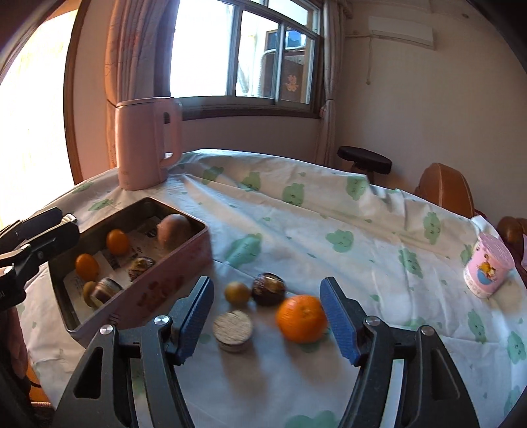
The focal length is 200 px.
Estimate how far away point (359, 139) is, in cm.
209.3
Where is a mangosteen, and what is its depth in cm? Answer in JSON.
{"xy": [268, 288], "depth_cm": 19.3}
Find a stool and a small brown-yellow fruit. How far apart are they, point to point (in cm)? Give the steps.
Stool: pixel (364, 163), depth ≈ 172.2 cm
Small brown-yellow fruit: pixel (237, 291), depth ≈ 18.6 cm
Offset in the image plane ≈ 119.1 cm
Depth offset = 172.2 - 18.6 = 153.6 cm
Straight-line distance = √(offset in the image plane² + depth offset²) = √(119.1² + 153.6²) = 194.4 cm
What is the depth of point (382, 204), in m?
0.324
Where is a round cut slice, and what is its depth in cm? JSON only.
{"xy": [232, 329], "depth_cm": 14.5}
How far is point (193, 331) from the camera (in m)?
0.078
